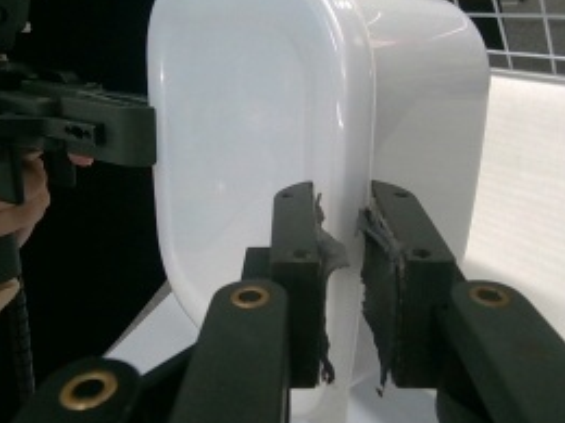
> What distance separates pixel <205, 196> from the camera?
That's 18.2 centimetres.
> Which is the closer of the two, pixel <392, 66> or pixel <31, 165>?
Pixel <392, 66>.
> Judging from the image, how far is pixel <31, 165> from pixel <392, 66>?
It comes to 18.8 centimetres.
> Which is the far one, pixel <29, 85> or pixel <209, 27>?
Pixel <29, 85>, I'd say.
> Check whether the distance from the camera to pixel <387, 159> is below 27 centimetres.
yes
